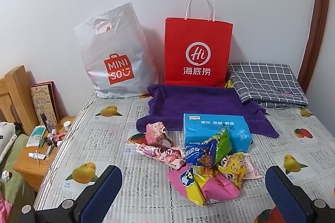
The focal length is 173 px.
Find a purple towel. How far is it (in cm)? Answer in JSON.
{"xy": [194, 105], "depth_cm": 56.7}
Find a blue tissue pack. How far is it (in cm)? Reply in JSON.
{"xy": [213, 130], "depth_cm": 37.9}
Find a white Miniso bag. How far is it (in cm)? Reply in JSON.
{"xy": [112, 54], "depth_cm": 47.9}
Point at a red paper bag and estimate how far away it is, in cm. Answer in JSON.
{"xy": [198, 52], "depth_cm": 55.6}
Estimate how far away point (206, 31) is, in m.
0.517
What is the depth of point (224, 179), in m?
0.307
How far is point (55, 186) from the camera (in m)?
0.258
